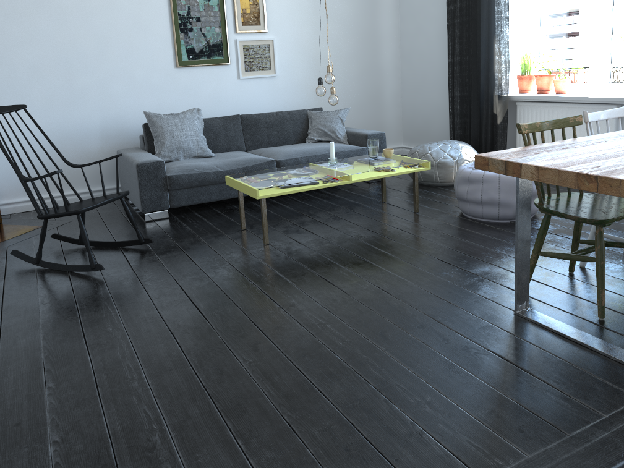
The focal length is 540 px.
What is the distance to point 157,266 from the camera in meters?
3.37

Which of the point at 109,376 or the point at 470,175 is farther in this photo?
the point at 470,175

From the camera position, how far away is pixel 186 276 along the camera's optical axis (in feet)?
10.4

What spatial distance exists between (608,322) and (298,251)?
1.75 m

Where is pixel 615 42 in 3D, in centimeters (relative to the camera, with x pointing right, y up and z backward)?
(264, 166, -459)

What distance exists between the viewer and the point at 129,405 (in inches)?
78.9

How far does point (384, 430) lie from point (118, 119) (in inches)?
169

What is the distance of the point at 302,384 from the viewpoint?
207cm

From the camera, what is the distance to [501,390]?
1964 millimetres

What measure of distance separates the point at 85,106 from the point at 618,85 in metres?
4.80

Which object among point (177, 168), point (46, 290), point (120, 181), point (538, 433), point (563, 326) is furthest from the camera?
point (120, 181)

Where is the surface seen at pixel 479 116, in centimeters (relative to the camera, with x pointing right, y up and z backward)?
(168, 117, -536)

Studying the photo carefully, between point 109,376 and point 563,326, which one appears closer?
point 109,376

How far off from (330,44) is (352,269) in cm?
368

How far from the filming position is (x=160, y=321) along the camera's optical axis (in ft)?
8.62

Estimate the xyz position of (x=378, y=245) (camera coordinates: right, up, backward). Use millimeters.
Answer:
(426, -68, -3511)

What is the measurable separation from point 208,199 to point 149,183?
0.50 m

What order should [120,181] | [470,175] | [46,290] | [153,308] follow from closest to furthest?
1. [153,308]
2. [46,290]
3. [470,175]
4. [120,181]

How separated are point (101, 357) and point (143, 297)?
0.60 meters

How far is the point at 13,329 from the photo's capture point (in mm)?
2638

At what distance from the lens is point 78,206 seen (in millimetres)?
3402

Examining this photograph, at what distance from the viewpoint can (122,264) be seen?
11.3 feet

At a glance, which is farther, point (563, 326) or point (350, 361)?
point (563, 326)
